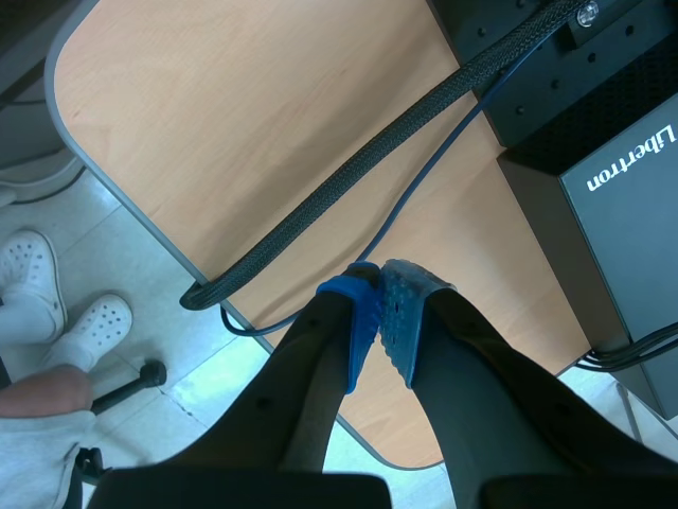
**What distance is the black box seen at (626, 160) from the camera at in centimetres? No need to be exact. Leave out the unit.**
24

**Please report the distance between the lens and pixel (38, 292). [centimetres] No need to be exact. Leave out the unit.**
90

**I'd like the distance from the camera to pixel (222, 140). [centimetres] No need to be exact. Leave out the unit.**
27

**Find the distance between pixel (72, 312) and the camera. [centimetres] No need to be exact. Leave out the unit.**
98

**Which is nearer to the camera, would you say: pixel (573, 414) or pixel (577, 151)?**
pixel (573, 414)

